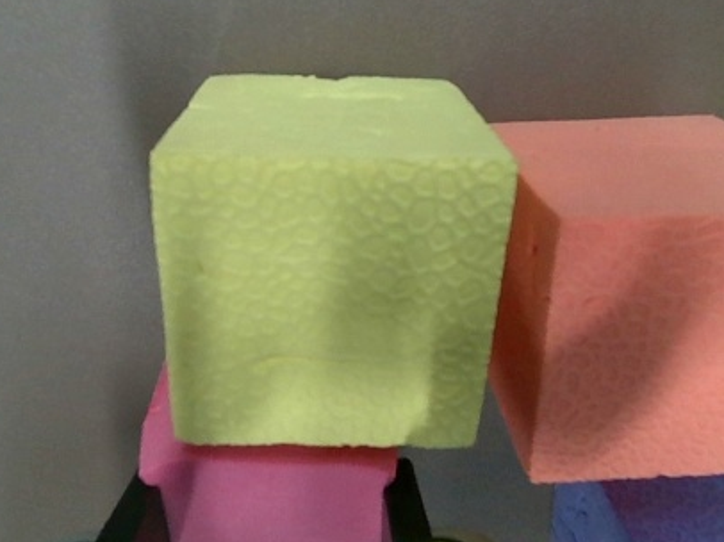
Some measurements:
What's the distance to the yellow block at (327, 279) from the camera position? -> 116 mm
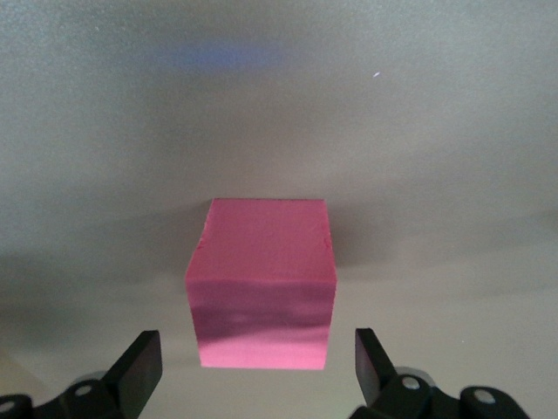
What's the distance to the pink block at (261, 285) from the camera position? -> 130 mm
